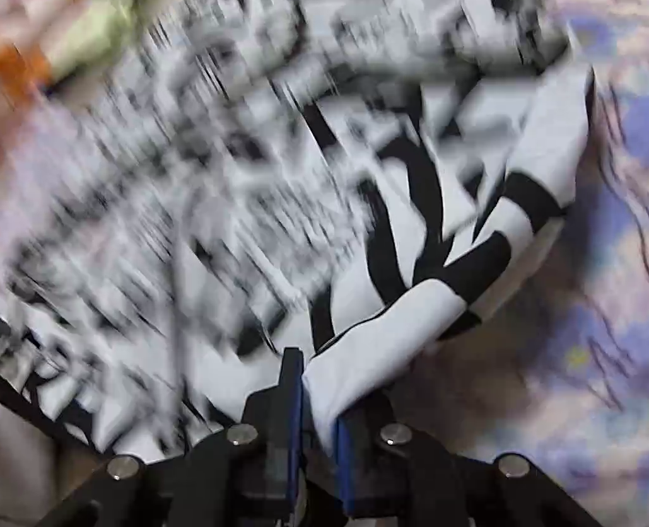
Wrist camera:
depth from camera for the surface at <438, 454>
~72 mm
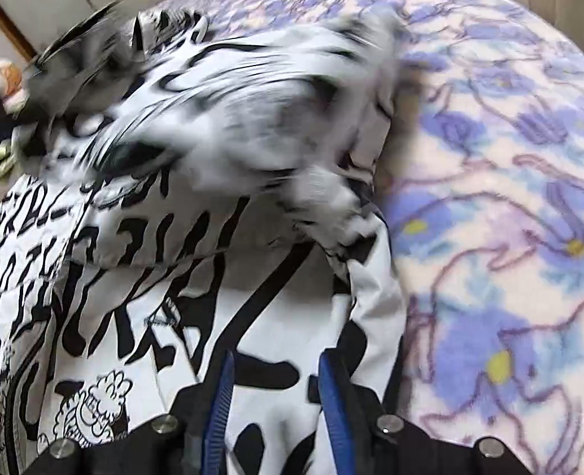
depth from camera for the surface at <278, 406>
~146 mm
